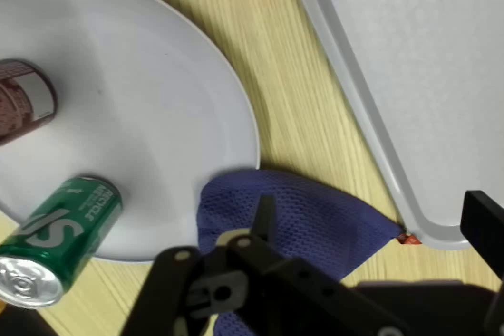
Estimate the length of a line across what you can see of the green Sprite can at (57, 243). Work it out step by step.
Physical size ≈ 5.6 cm
Endpoints: (30, 215), (82, 269)
Size in pixels = √((82 - 30)² + (269 - 215)²) = 75 px
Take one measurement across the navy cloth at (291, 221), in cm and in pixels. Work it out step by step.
Physical size ≈ 19.8 cm
Endpoints: (199, 203), (388, 240)
Size in pixels = √((388 - 199)² + (240 - 203)²) = 193 px
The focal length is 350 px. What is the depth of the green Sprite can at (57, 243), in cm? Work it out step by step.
Depth = focal length · physical size / size in pixels = 350 · 5.6 / 75 = 26.1 cm
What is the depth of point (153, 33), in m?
0.27
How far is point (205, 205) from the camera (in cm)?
31.3
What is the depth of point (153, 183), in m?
0.33
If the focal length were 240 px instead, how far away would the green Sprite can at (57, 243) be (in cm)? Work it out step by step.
Depth = focal length · physical size / size in pixels = 240 · 5.6 / 75 = 17.9 cm
